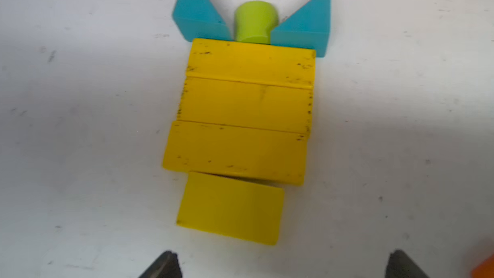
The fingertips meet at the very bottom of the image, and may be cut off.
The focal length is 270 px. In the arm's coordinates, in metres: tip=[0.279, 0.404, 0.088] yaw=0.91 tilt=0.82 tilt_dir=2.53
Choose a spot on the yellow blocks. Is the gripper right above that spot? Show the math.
Yellow blocks: pixel (246, 106)
Where the gripper would land: (289, 247)
Offset right in the picture ≈ -0.028 m
Offset up in the picture ≈ 0.081 m
Picture right, in the arm's axes = (cos(yaw), sin(yaw)) = (cos(0.91), sin(0.91)) = (0.614, 0.790)
Picture up, in the arm's axes = (-sin(yaw), cos(yaw)) = (-0.790, 0.614)
Move = offset right * picture right + offset up * picture up = -0.028 * (0.614, 0.790) + 0.081 * (-0.790, 0.614) = (-0.081, 0.028) m
Target = tip + move = (0.279, 0.404) + (-0.081, 0.028) = (0.198, 0.432) m
Distance to move = sqrt((-0.081)^2 + 0.028^2) = 0.086 m
Lined up (within 0.02 m)? 0.086 >= 0.02, so no
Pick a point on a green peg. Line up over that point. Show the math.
Green peg: pixel (255, 20)
Where the gripper would land: (289, 247)
Offset right in the picture ≈ -0.024 m
Offset up in the picture ≈ 0.143 m
Picture right, in the arm's axes = (cos(yaw), sin(yaw)) = (cos(0.91), sin(0.91)) = (0.614, 0.790)
Picture up, in the arm's axes = (-sin(yaw), cos(yaw)) = (-0.790, 0.614)
Move = offset right * picture right + offset up * picture up = -0.024 * (0.614, 0.790) + 0.143 * (-0.790, 0.614) = (-0.128, 0.069) m
Target = tip + move = (0.279, 0.404) + (-0.128, 0.069) = (0.151, 0.473) m
Distance to move = sqrt((-0.128)^2 + 0.069^2) = 0.145 m
Lined up before the move (within 0.02 m)? 0.145 >= 0.02, so no
